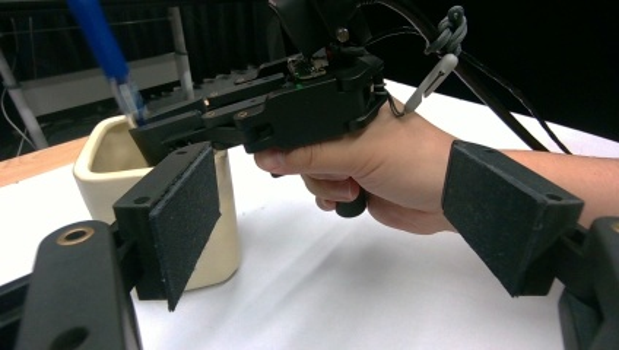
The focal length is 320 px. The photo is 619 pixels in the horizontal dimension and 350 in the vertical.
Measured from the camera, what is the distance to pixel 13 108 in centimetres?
149.4

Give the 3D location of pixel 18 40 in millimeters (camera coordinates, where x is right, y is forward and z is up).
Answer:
(-1362, 1475, 634)

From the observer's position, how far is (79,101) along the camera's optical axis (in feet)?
5.05

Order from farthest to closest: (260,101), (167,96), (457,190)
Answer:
(167,96)
(260,101)
(457,190)

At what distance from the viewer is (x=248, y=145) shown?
165 mm

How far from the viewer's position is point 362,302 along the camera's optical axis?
0.750ft

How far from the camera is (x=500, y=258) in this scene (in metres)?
0.08

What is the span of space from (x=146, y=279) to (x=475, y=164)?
0.308 feet

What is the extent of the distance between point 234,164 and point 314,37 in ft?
0.81

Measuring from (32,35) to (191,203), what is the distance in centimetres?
202.9

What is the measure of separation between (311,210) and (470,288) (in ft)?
0.49

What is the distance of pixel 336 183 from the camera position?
213 mm

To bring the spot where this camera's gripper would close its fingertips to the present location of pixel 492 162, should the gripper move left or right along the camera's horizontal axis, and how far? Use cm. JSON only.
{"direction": "right", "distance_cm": 4.7}

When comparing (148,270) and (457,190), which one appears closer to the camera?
(148,270)

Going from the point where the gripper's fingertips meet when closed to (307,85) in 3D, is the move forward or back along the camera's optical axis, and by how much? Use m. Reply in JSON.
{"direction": "forward", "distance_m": 0.050}

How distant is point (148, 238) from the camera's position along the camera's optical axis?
0.239 feet

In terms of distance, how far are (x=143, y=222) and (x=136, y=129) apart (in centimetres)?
12.3

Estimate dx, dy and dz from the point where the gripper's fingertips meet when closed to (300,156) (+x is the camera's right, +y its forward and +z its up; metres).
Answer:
(-0.010, 0.068, 0.006)

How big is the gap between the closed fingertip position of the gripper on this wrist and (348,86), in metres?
0.06

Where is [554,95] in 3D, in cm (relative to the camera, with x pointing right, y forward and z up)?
(58.3, 74.9, 19.1)

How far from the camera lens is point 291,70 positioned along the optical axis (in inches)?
7.30

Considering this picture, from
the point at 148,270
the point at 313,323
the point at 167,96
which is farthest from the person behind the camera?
the point at 167,96

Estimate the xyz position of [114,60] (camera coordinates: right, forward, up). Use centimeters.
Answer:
(-9.8, 15.7, 5.8)

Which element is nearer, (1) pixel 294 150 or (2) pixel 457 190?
(2) pixel 457 190

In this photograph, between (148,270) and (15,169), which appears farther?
(15,169)

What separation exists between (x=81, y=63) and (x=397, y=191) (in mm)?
2072

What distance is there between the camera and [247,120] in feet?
0.52
